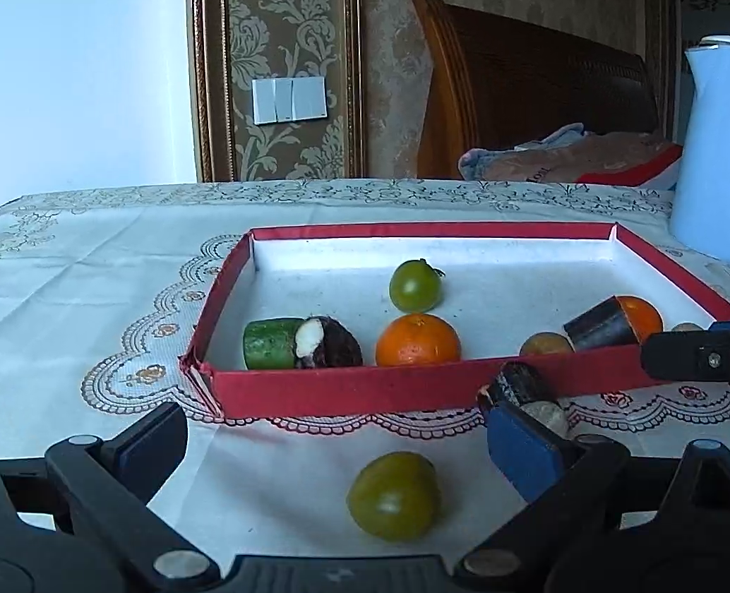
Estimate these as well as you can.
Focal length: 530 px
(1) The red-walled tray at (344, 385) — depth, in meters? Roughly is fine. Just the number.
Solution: 0.24
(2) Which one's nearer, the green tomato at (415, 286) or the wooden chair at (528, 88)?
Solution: green tomato
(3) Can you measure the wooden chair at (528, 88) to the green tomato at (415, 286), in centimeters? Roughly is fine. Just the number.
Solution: 141
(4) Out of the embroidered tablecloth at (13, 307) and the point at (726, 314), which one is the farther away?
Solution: embroidered tablecloth at (13, 307)
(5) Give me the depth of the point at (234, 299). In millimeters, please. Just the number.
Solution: 339
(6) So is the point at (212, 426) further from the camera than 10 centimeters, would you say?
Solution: Yes.
